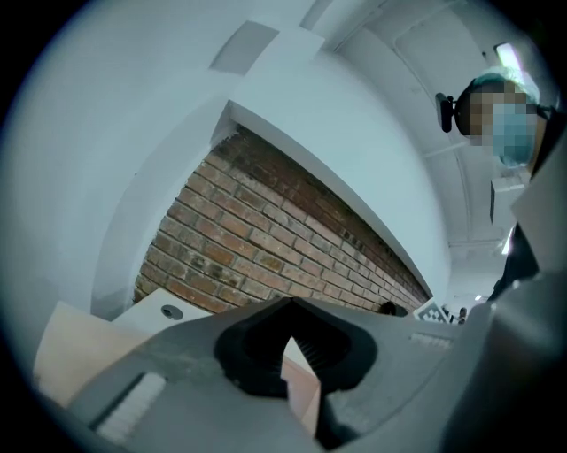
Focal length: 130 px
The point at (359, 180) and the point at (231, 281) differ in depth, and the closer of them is the point at (231, 281).
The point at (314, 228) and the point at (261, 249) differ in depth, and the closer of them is the point at (261, 249).
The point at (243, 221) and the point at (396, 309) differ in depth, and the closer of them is the point at (243, 221).
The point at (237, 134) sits 476 millimetres from the camera.
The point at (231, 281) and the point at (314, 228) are 398 millimetres apart.
